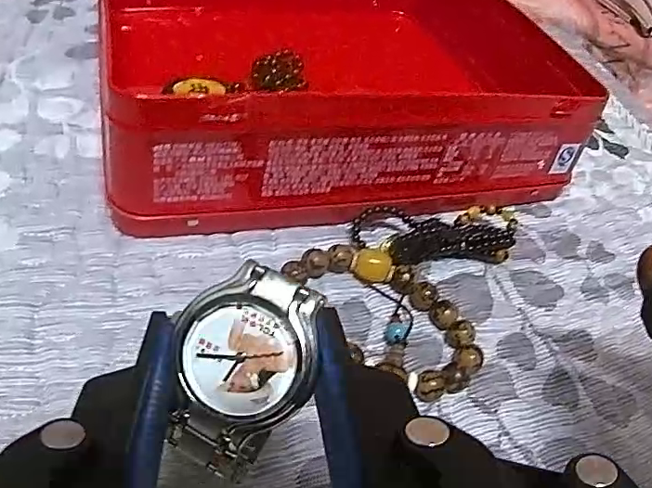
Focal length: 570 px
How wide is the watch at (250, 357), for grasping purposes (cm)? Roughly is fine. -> 3 cm
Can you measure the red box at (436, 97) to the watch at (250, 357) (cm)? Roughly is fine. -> 15 cm
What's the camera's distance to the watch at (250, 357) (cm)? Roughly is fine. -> 11 cm
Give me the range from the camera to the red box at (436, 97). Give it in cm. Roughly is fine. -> 22 cm
